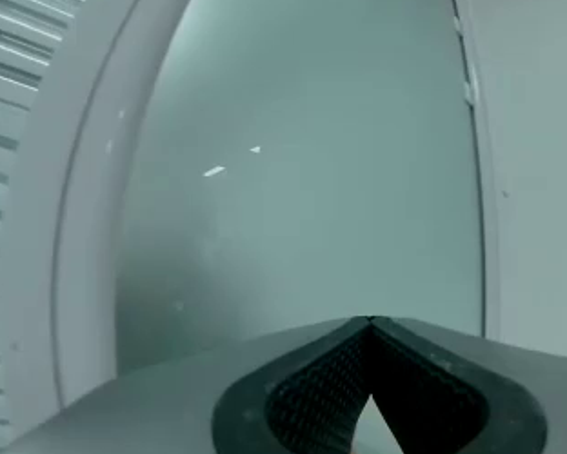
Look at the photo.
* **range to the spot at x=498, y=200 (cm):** 78.3
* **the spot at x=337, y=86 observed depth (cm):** 37.5
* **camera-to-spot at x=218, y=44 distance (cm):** 26.6
